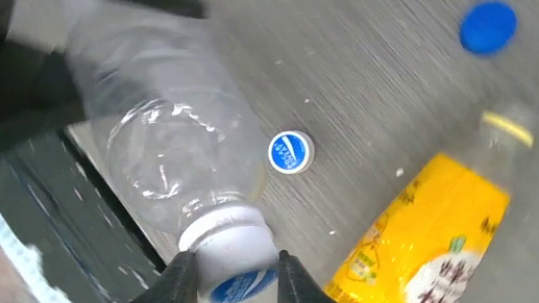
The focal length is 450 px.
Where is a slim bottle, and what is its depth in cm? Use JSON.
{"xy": [397, 282], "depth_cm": 25.8}
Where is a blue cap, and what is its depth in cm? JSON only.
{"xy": [490, 19], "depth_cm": 26.1}
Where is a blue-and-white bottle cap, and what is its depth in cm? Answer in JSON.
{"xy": [290, 151], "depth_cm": 31.0}
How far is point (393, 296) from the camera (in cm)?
26.0
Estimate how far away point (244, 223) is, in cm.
14.7
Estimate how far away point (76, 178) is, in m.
0.393
